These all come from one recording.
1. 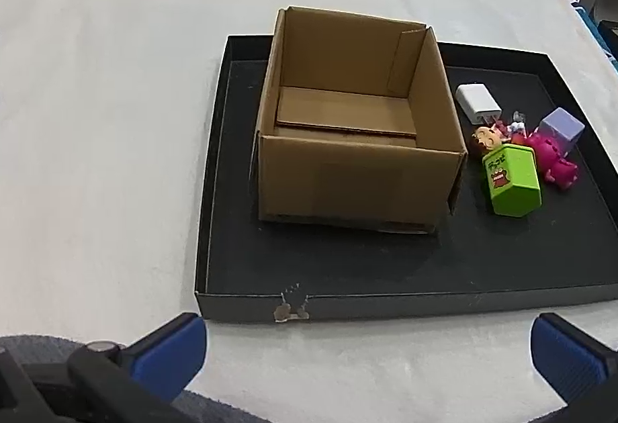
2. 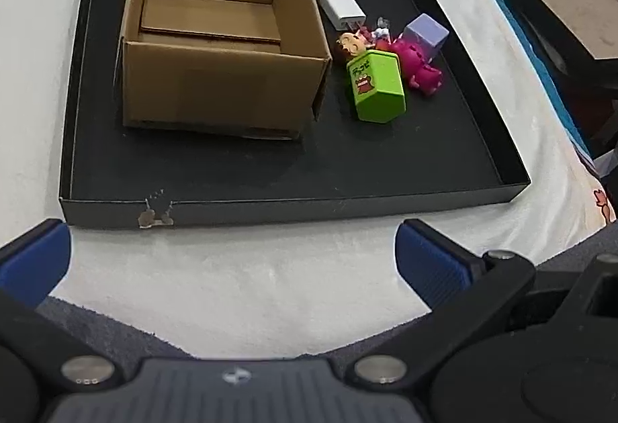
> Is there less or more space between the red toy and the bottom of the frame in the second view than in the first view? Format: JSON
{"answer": "more"}
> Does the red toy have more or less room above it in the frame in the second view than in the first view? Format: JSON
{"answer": "less"}
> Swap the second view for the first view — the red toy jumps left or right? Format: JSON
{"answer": "right"}
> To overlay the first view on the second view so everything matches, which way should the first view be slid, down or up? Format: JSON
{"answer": "up"}
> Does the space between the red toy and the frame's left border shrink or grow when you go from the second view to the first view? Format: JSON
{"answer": "grow"}
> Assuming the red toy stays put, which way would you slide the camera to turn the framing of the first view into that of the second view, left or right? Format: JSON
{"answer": "right"}
